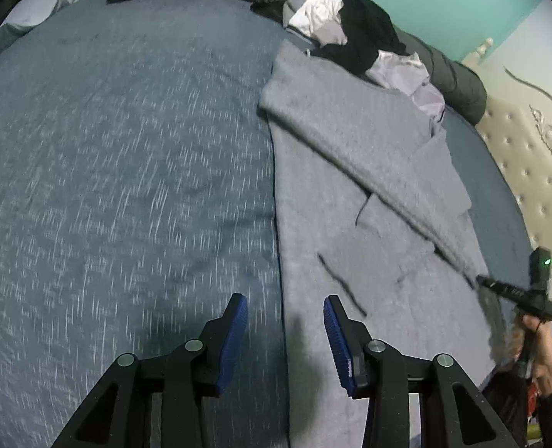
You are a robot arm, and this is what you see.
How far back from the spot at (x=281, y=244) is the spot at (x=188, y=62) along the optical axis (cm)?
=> 7.1
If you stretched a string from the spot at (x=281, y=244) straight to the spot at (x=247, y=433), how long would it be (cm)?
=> 15.8
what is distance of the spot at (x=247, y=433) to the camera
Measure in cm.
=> 12.1
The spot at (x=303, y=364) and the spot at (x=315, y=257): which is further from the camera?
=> spot at (x=315, y=257)
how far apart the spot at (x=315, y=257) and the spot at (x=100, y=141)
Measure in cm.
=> 23.6
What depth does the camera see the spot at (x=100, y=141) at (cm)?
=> 17.3
